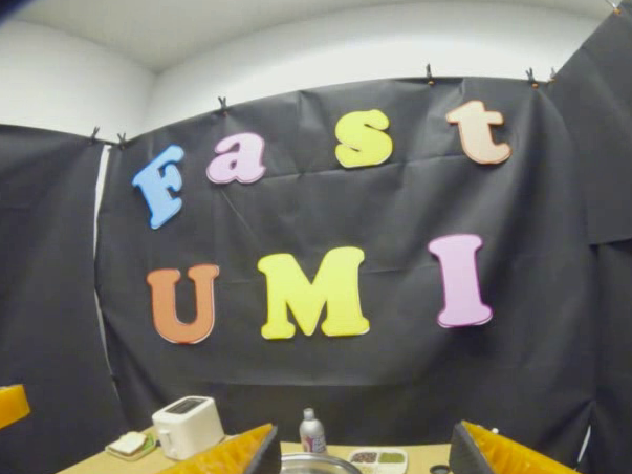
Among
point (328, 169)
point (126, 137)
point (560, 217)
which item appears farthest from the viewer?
point (126, 137)

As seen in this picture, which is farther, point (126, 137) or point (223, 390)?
point (126, 137)

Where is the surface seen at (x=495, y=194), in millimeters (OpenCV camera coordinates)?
(281, -89, 486)

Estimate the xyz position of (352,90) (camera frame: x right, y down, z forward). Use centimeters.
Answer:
(6.0, -33.5, 61.4)

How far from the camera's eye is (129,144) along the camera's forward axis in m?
0.800

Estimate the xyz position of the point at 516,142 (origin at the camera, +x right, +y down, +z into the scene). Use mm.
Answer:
(328, -204, 487)

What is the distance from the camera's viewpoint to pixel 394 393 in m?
0.464

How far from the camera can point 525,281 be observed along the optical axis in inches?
17.48

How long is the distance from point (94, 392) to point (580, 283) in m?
1.048

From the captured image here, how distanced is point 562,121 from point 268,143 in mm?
554

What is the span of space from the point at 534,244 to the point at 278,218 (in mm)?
434

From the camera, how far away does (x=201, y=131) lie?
2.358ft

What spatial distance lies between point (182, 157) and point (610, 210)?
2.715 feet

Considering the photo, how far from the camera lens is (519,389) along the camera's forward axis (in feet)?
1.323

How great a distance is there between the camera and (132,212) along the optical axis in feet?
2.409

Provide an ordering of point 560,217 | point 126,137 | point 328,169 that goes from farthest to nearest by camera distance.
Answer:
point 126,137
point 328,169
point 560,217

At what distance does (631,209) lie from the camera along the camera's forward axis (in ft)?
1.020

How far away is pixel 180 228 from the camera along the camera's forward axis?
67.2 cm

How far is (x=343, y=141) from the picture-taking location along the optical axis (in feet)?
1.953

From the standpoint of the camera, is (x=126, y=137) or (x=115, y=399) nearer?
(x=115, y=399)

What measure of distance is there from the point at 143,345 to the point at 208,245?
29.1 cm

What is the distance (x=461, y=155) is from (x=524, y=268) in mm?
236
